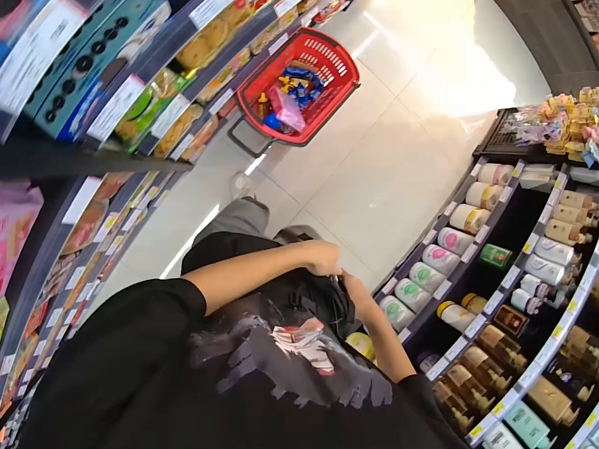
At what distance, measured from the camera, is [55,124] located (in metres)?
0.25

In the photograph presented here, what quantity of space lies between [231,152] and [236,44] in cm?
95.6

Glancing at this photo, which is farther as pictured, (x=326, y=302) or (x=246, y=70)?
(x=246, y=70)

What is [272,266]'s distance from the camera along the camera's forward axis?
45.3cm

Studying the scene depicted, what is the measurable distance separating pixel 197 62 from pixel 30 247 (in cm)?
48.0

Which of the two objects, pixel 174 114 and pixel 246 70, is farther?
pixel 246 70

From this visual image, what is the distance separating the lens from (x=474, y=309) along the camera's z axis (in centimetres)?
110.9

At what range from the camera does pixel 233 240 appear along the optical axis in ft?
1.89

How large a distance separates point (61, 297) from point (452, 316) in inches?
54.74

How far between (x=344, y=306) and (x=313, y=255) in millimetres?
111

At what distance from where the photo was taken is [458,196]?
149.6cm

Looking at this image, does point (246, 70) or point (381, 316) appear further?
point (246, 70)

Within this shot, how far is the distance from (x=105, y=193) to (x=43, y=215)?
176 mm

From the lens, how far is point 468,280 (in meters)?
1.16

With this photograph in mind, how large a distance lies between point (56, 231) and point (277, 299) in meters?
0.40

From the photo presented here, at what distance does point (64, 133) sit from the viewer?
0.857 feet

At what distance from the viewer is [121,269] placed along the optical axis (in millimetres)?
1306

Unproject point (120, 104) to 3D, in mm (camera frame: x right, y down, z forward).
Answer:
(-228, -165, 325)

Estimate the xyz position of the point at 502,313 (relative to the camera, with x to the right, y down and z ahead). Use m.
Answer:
(0.758, 0.299, 0.882)

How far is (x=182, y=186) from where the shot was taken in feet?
4.57

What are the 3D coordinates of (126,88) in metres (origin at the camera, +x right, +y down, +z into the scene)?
(-0.215, -0.183, 0.315)
